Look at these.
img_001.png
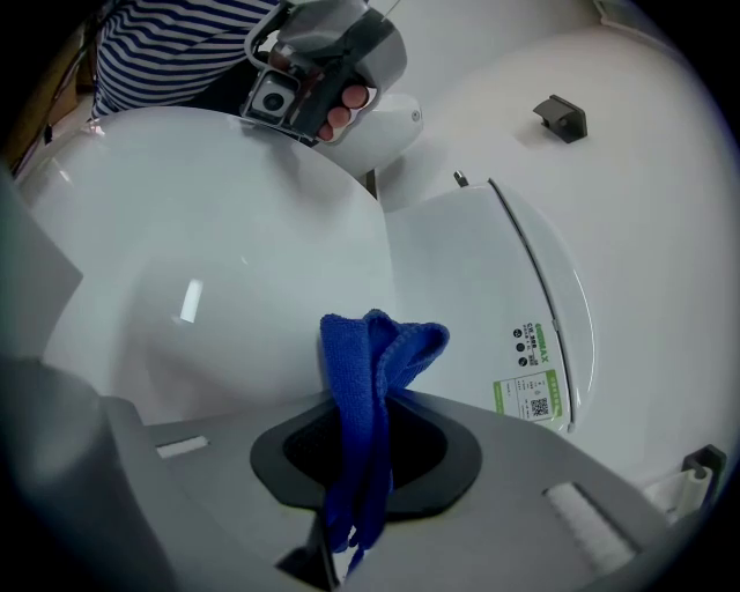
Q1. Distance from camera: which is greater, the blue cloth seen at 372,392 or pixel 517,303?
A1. Pixel 517,303

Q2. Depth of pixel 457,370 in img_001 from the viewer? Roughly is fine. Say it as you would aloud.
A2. Nineteen centimetres

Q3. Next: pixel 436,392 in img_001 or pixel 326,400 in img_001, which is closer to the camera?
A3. Pixel 326,400 in img_001

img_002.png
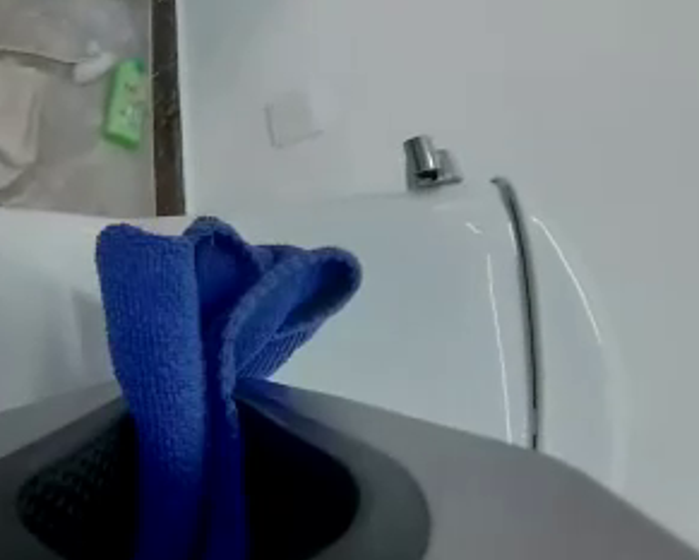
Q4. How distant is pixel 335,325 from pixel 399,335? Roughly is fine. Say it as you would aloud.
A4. Four centimetres

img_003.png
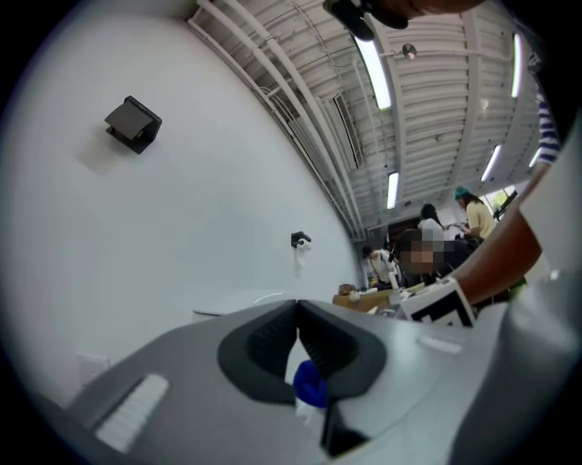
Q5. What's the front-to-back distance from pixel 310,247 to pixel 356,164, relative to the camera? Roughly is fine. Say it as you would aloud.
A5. One hundred seven centimetres

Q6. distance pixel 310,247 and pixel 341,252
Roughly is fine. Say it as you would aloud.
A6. One hundred fifty-eight centimetres

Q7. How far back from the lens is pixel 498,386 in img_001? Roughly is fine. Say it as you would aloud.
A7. Sixteen centimetres

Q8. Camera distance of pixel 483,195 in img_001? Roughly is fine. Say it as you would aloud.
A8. Twenty-two centimetres

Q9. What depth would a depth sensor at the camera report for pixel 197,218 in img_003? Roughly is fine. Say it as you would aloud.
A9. Forty-seven centimetres

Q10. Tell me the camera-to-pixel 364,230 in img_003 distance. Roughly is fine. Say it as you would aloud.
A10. Three hundred eighty-one centimetres

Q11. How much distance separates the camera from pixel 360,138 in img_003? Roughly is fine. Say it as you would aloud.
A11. One hundred eighty-eight centimetres

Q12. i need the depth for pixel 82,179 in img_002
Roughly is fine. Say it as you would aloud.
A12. Fifty centimetres

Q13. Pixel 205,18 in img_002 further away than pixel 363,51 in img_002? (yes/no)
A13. Yes

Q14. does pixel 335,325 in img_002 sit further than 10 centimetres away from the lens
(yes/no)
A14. Yes

